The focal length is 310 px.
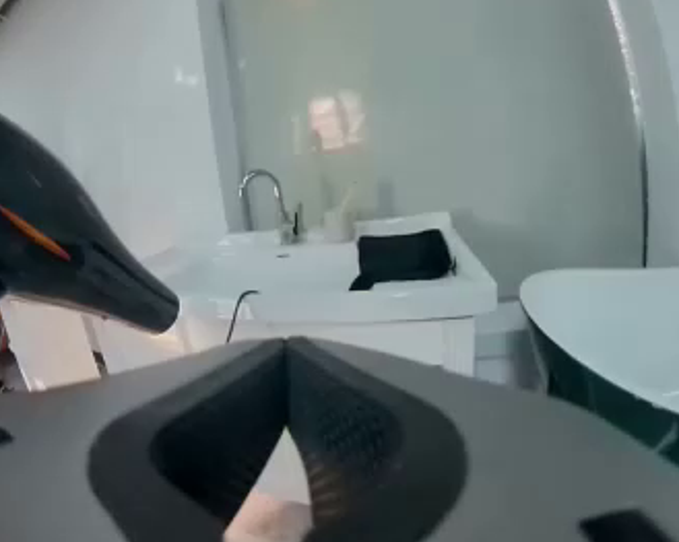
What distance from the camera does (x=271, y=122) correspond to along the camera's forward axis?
1068mm

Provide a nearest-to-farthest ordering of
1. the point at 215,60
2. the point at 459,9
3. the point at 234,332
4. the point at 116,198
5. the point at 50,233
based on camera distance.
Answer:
the point at 50,233 → the point at 234,332 → the point at 459,9 → the point at 215,60 → the point at 116,198

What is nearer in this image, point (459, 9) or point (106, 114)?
point (459, 9)

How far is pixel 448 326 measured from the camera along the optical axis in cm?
54.4

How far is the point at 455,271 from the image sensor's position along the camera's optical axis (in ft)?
2.153

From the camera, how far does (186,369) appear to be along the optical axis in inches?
3.38

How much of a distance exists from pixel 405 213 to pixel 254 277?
1.855ft

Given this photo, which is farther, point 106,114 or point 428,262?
point 106,114

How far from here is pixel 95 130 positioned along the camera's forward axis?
110.4cm

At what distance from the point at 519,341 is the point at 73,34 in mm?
2479

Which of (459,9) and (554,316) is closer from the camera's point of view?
(554,316)

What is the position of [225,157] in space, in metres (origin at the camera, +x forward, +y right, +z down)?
(1.063, -0.425, -0.419)

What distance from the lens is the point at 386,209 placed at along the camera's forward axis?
1.110 m

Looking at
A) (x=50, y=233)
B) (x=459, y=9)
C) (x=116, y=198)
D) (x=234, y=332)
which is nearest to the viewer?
(x=50, y=233)

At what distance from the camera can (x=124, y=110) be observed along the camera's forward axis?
3.387 ft

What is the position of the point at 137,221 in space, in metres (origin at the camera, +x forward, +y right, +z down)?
(1.192, -0.891, -0.182)

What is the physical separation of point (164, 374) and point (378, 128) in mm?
1091

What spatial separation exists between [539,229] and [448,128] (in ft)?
1.579

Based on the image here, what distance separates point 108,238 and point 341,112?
1021 mm

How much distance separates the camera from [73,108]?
1.097 m

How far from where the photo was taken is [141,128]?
3.425 ft

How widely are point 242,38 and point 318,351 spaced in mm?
1328

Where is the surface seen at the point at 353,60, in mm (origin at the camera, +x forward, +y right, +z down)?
(945, 77, -735)
